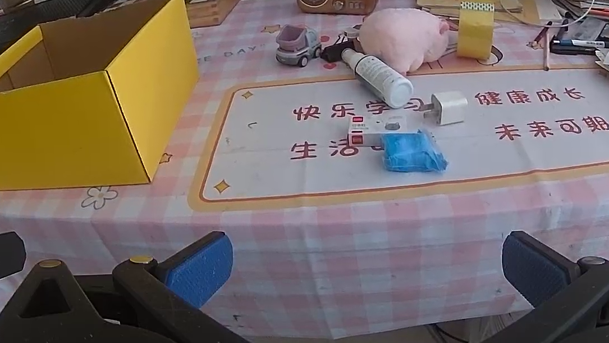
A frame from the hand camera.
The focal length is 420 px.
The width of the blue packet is 0.033 m.
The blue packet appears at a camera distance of 0.355 m.
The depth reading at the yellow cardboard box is 0.294 m.
